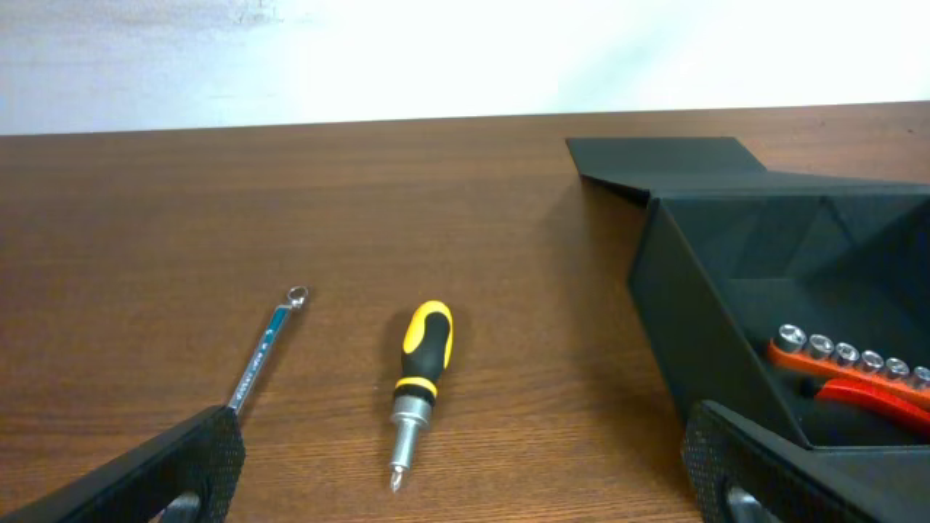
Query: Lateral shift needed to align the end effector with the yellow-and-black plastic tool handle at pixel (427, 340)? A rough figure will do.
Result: left: 0.02 m
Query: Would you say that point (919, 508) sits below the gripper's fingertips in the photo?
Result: yes
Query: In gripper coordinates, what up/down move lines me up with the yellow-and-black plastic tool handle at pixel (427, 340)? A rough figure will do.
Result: down: 0.10 m
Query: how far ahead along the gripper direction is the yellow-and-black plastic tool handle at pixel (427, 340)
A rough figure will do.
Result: approx. 0.17 m
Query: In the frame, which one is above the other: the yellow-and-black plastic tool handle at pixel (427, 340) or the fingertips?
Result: the yellow-and-black plastic tool handle at pixel (427, 340)
